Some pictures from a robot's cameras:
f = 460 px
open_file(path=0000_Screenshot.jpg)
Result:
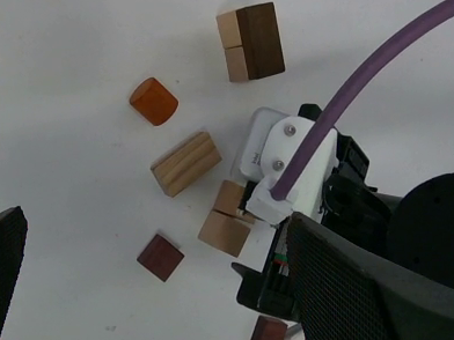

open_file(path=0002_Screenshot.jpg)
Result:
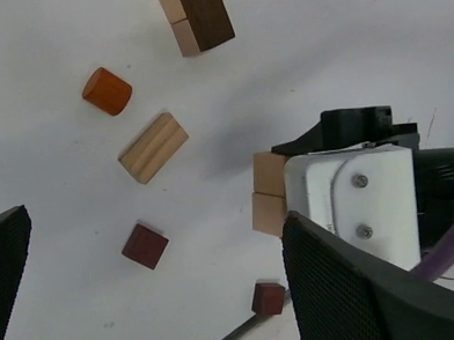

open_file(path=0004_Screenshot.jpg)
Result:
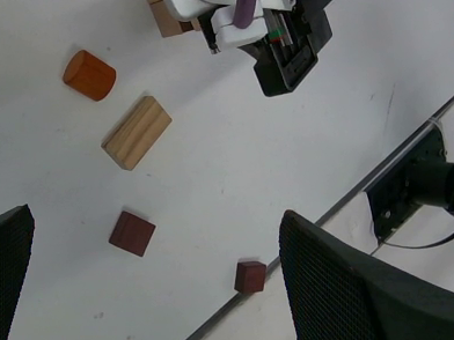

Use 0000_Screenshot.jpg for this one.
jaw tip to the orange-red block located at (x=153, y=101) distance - 0.224 metres
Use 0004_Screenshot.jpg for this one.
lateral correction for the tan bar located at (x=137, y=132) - 0.024 metres to the left
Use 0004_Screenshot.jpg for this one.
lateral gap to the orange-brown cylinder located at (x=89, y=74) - 0.056 metres to the left
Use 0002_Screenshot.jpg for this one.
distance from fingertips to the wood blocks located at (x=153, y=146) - 0.240 metres
